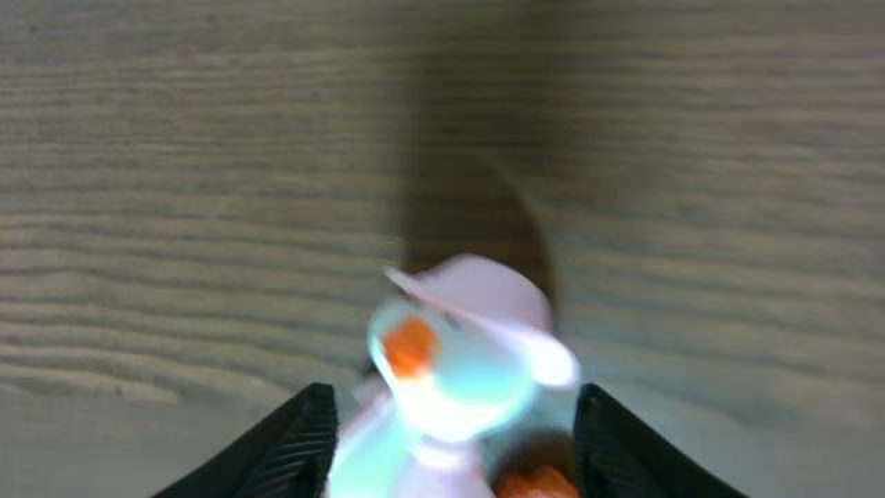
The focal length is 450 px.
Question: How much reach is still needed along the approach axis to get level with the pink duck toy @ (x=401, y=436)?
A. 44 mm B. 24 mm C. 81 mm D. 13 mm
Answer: A. 44 mm

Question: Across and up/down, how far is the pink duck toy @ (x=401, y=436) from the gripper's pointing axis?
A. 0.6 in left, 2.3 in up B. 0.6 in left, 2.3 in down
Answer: B. 0.6 in left, 2.3 in down

